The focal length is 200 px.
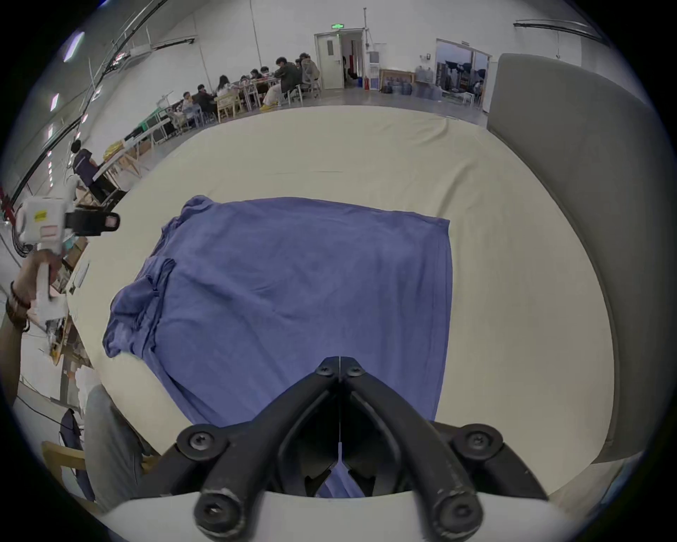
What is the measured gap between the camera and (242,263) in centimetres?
28.4

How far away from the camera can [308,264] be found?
10.82 inches

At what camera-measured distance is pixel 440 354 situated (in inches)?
7.67

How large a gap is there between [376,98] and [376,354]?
5353mm

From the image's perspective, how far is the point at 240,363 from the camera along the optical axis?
20.3 cm

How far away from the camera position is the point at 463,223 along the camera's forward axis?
303mm

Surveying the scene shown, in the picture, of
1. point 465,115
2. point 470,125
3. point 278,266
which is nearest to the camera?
point 278,266

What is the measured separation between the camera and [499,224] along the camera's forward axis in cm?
29.8

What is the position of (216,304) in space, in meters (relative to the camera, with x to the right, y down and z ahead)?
(-0.172, 0.047, 0.246)

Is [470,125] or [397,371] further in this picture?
[470,125]

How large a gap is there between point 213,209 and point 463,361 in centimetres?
50.6

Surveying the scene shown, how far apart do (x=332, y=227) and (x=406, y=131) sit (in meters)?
0.553

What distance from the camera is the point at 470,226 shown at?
298mm

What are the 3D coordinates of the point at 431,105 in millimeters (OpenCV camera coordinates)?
(2189, -3883, 3304)

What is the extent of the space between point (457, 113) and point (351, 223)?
16.941 feet

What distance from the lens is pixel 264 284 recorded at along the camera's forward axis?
0.857 ft

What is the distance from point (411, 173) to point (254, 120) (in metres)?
1.043

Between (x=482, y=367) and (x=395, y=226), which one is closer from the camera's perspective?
(x=482, y=367)

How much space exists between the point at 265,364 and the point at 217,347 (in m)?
0.073

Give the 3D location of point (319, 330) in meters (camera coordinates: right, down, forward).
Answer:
(-0.022, 0.068, 0.223)

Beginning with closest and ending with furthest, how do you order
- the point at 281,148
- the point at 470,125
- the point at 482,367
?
1. the point at 482,367
2. the point at 281,148
3. the point at 470,125

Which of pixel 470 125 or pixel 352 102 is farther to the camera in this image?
pixel 352 102

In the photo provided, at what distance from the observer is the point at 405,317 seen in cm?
22.3
